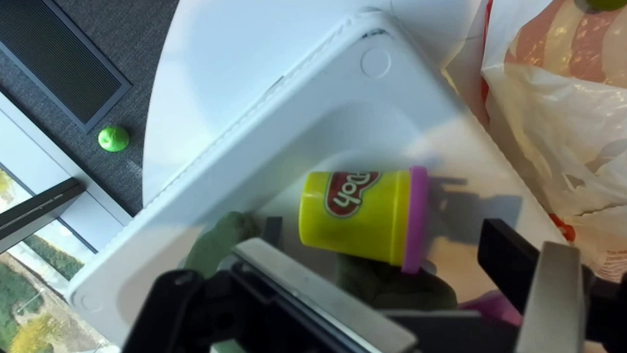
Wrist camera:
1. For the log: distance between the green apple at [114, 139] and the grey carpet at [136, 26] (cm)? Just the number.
35.3
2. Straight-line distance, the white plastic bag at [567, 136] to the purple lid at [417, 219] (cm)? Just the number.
16.0
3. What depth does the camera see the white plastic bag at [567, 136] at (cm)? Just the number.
24.5
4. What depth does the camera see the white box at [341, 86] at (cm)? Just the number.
17.4
